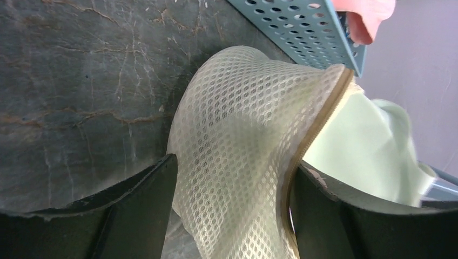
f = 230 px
Query: From the wrist camera view, is the blue basket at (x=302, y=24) on the gripper's left side? True or false?
Result: False.
Query: If the gripper were to line up with the pink cloth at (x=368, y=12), would it shift left or right?
Result: Right.
Query: Give me the range from the camera to the blue basket. Measure in cm.
Result: 21.0 centimeters.
Query: How far to the left or right of where the gripper is pointing is the zipper, in cm?
Result: 5.9 centimeters right.
